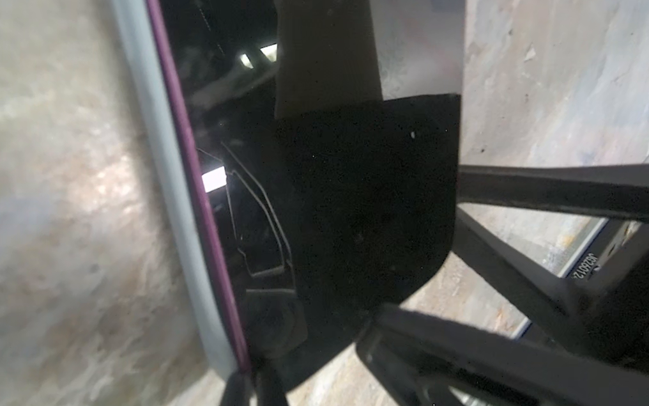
Depth reading at the point at <612, 275>, in cm? Leave out the unit.
14.2
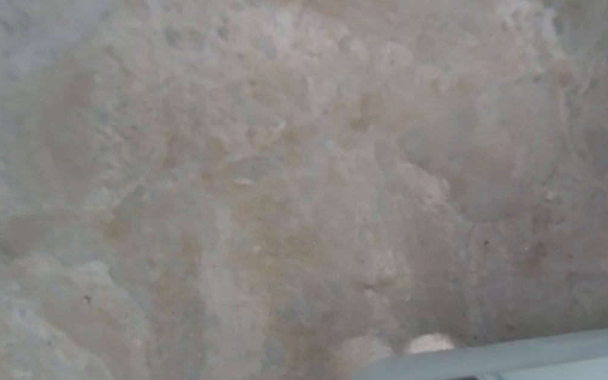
Depth reading at the point at <459, 26>, in cm? Leave out the unit.
9.6
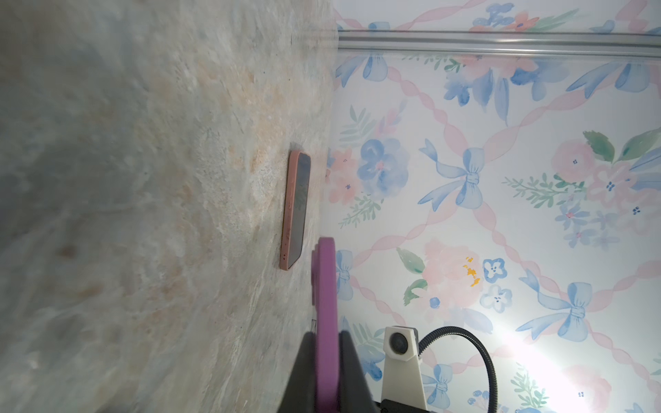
Depth reading at the point at <416, 292>, in cm? Leave out the unit.
63.8
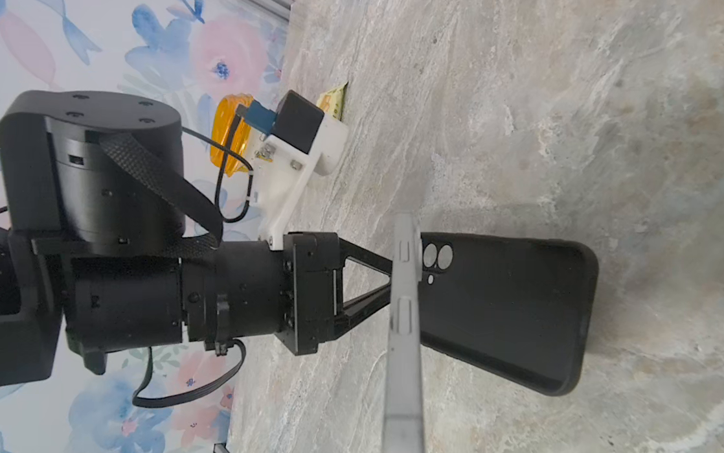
Depth reading at the point at <26, 126>, in cm? Leave out the unit.
19.2
